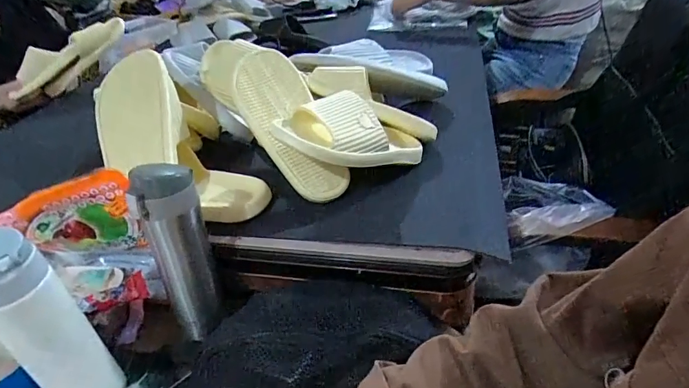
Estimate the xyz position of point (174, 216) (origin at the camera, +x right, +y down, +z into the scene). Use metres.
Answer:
(-0.186, 0.025, 0.465)

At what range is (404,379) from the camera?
1.009ft

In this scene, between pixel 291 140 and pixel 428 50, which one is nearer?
pixel 291 140

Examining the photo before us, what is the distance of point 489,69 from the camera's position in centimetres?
141.9

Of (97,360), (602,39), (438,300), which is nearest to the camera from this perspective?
(97,360)

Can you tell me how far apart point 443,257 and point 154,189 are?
0.325 meters

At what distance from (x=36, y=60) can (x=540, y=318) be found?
114.5 centimetres

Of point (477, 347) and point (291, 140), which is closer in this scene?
point (477, 347)

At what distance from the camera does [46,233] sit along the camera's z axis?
1.618ft

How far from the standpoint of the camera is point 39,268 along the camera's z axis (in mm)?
387

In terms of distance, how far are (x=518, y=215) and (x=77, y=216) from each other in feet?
2.175

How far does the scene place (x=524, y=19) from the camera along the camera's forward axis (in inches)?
50.08

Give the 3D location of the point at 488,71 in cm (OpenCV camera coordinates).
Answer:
(48.5, -41.3, 142.9)

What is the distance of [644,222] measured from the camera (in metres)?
0.791

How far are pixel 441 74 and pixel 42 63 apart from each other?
1050 mm

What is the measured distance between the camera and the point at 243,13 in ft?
4.548

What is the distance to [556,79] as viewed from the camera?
4.865ft

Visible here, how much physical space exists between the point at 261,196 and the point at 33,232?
0.860 ft

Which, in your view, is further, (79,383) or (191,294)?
(191,294)

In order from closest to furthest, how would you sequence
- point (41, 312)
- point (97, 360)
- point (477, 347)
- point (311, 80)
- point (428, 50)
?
point (477, 347) < point (41, 312) < point (97, 360) < point (311, 80) < point (428, 50)

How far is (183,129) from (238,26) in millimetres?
825

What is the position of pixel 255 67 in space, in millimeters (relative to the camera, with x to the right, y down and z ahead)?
(-131, -186, 623)

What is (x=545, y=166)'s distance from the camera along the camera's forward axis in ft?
3.490
